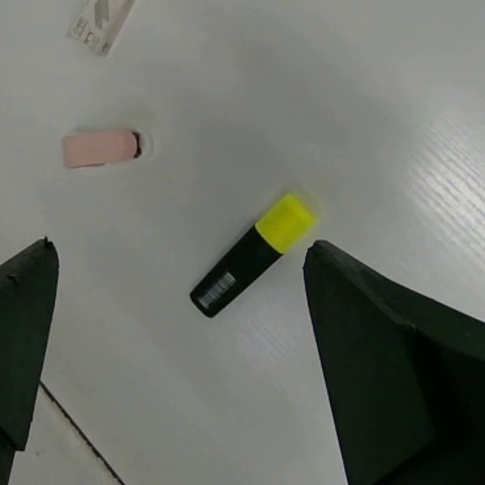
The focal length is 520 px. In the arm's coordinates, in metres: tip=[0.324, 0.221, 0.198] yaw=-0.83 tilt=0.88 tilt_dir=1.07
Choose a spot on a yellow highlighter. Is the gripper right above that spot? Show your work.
Yellow highlighter: at (291, 218)
Spot straight below the gripper: (298, 195)
Offset right in the picture ≈ -0.003 m
Offset up in the picture ≈ -0.014 m
Picture right, in the arm's axes = (cos(yaw), sin(yaw)) = (cos(-0.83), sin(-0.83)) = (0.675, -0.738)
Picture up, in the arm's axes = (-sin(yaw), cos(yaw)) = (0.738, 0.675)
Move = offset right · picture right + offset up · picture up = -0.003 · (0.675, -0.738) + (-0.014) · (0.738, 0.675) = (-0.012, -0.007) m
Target = tip + move = (0.324, 0.221) + (-0.012, -0.007) = (0.312, 0.214) m
Length of the move = √((-0.012)² + (-0.007)²) = 0.014 m
Lined up (within 0.02 m)? 0.014 < 0.02, so yes
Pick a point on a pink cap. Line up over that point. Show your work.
Pink cap: at (107, 146)
Spot straight below the gripper: (298, 195)
Offset right in the picture ≈ -0.123 m
Offset up in the picture ≈ 0.034 m
Picture right, in the arm's axes = (cos(yaw), sin(yaw)) = (cos(-0.83), sin(-0.83)) = (0.675, -0.738)
Picture up, in the arm's axes = (-sin(yaw), cos(yaw)) = (0.738, 0.675)
Move = offset right · picture right + offset up · picture up = -0.123 · (0.675, -0.738) + 0.034 · (0.738, 0.675) = (-0.058, 0.114) m
Target = tip + move = (0.324, 0.221) + (-0.058, 0.114) = (0.266, 0.335) m
Length of the move = √((-0.058)² + 0.114²) = 0.128 m
Already lined up (within 0.02 m)? 0.128 ≥ 0.02, so no
